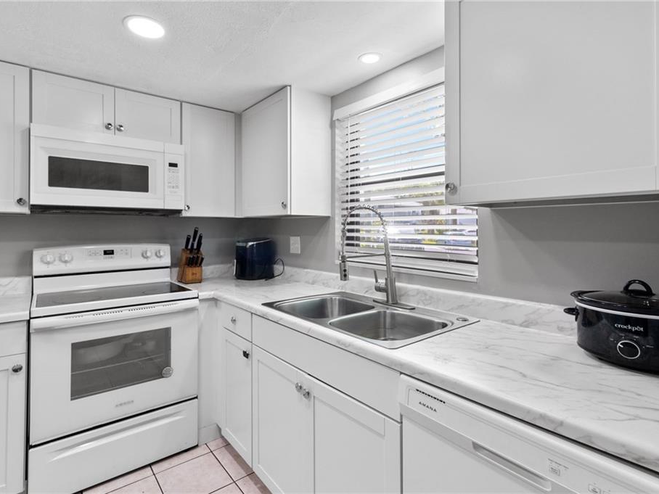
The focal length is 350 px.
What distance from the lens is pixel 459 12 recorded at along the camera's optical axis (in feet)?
3.93

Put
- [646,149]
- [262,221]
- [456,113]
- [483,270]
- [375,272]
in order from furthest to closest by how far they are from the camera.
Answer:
1. [262,221]
2. [375,272]
3. [483,270]
4. [456,113]
5. [646,149]

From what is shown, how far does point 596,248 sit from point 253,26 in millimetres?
1570

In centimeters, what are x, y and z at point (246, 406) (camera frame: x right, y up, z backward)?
(-43, -82, -178)

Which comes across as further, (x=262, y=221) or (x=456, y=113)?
(x=262, y=221)

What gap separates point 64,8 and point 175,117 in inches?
36.8

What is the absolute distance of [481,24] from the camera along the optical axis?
1.14 metres

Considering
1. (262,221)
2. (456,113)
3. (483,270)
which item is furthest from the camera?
(262,221)

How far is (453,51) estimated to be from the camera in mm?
1220

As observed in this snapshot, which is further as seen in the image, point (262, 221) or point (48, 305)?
point (262, 221)

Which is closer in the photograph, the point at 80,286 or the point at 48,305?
the point at 48,305

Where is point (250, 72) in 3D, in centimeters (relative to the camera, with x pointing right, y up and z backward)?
(-44, 96, -191)

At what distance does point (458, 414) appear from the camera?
0.88 m

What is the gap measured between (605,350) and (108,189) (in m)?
2.30

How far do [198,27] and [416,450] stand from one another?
1773 mm

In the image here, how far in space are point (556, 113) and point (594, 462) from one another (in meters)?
0.84

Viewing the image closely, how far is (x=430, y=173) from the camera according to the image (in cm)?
176

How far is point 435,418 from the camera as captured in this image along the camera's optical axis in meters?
0.93

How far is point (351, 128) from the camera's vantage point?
217 centimetres

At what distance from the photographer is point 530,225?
140cm

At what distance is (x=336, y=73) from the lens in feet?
6.32

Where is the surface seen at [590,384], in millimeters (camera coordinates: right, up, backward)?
(626, -330, -875)

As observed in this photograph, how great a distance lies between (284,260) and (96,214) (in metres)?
1.30
